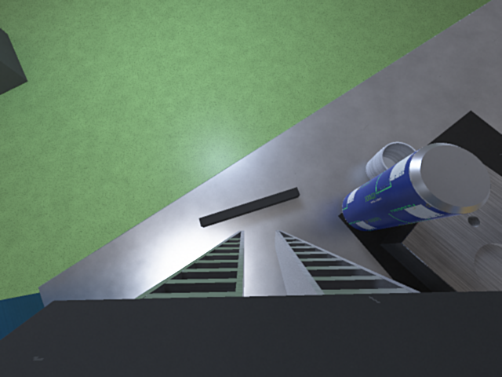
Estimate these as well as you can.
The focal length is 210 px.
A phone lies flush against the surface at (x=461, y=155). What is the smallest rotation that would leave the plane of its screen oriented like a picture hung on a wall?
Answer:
around 90°
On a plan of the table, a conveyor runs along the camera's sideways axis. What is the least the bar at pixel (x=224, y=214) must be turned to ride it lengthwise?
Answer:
around 17°
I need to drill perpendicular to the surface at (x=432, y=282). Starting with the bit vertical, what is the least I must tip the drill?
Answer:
around 90°
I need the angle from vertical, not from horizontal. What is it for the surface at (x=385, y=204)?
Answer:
around 0°
